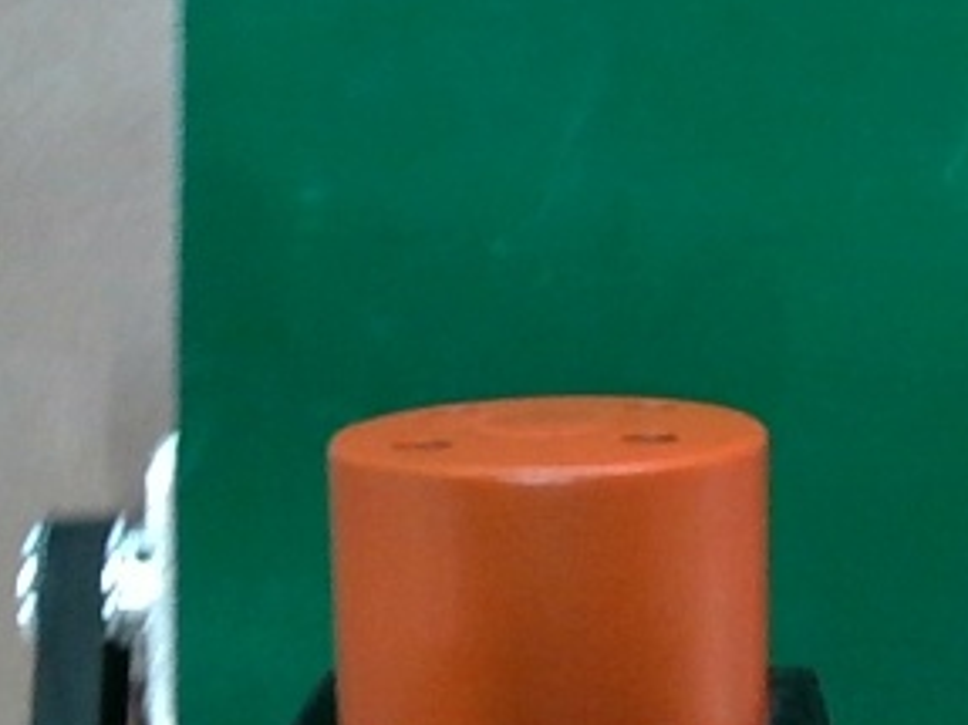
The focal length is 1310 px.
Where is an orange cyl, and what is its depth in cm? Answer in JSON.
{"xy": [548, 561], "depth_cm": 11.2}
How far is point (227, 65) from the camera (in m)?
0.184
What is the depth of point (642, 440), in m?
0.128
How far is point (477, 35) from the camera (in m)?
0.191
